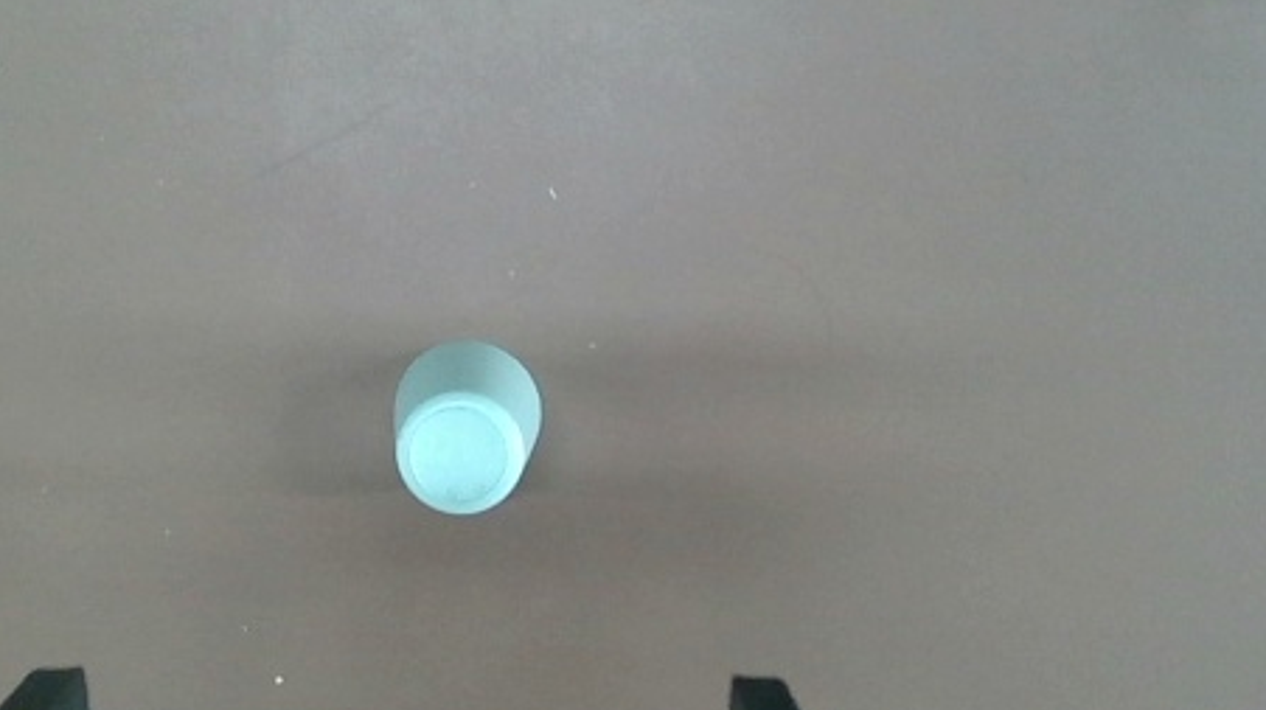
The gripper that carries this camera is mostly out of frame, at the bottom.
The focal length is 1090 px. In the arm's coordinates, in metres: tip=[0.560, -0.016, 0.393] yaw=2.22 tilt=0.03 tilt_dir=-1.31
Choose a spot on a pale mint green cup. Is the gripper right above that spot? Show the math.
Pale mint green cup: at (467, 427)
Going straight down, the gripper lands at: (483, 347)
Error right in the picture ≈ -0.005 m
Error up in the picture ≈ -0.025 m
Picture right, in the arm's axes = (cos(yaw), sin(yaw)) = (cos(2.22), sin(2.22)) = (-0.605, 0.797)
Picture up, in the arm's axes = (-sin(yaw), cos(yaw)) = (-0.797, -0.605)
Move = error right × picture right + error up × picture up = -0.005 × (-0.605, 0.797) + (-0.025) × (-0.797, -0.605) = (0.023, 0.011) m
Goal = tip + move = (0.560, -0.016) + (0.023, 0.011) = (0.583, -0.005) m
Length of the move = √(0.023² + 0.011²) = 0.025 m
Lined up (within 0.02 m)? 0.025 ≥ 0.02, so no
